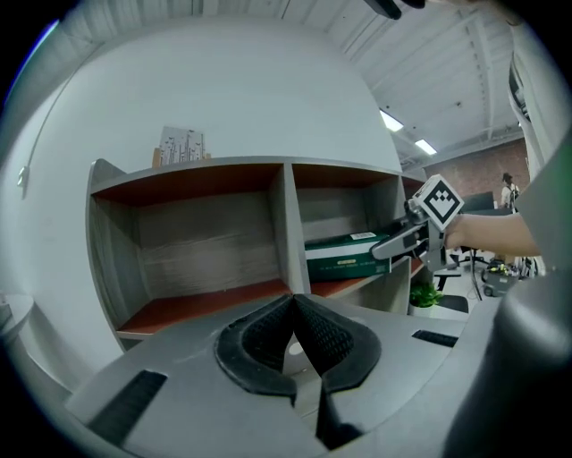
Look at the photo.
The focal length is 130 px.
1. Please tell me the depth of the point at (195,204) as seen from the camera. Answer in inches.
9.7 in
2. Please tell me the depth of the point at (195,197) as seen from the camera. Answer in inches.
9.5 in
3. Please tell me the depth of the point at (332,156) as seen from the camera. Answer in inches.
14.5 in
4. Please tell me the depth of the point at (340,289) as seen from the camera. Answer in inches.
7.8 in
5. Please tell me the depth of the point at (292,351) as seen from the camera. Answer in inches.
12.4 in
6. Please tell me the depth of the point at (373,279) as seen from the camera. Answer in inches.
8.4 in
